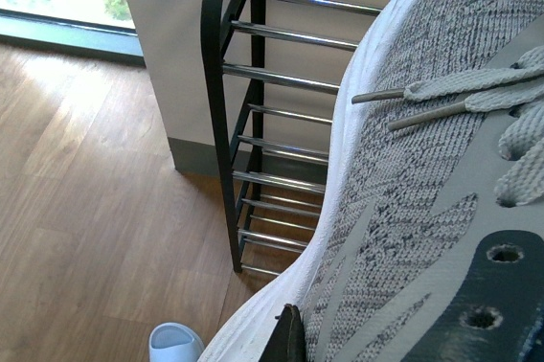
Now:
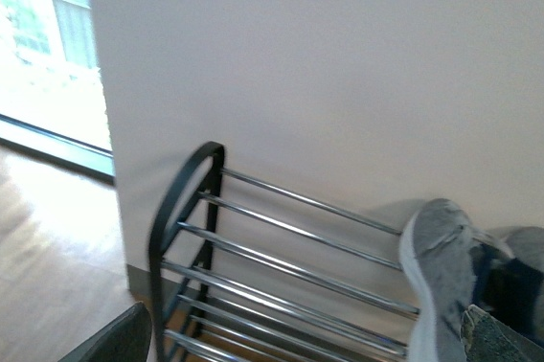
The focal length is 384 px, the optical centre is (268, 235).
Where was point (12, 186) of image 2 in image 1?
[28, 85]
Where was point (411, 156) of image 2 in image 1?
out of view
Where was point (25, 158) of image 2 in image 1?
[31, 53]
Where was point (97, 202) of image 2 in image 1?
[120, 86]
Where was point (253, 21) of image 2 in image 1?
out of view
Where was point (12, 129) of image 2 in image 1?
[7, 21]
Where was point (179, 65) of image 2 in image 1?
out of view
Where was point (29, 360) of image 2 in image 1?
[98, 248]
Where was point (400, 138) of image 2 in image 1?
out of view
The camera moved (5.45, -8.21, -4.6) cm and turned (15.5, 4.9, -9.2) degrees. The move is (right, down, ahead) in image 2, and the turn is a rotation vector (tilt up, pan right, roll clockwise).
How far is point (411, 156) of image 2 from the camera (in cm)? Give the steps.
Same point in image 1: out of view, so can't triangulate
Depth by eye ≈ 42.5 cm
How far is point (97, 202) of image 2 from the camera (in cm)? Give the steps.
Same point in image 1: (120, 86)
Lens distortion: small
With the camera's turn undone = (120, 86) rotated by (-15.5, -4.9, 9.2) degrees = (110, 170)
Parallax in y = 170 − 202 = -32 px
Pixels from centre = 170 − 235 = -65 px
Depth = (focal length × move down − pixels from centre × move ahead) / parallax = (384 × (-8.21) − (-65) × (-4.6)) / (-32) = (-3152.64 − 299) / (-32) = -3451.64 / (-32) = 107.9 cm
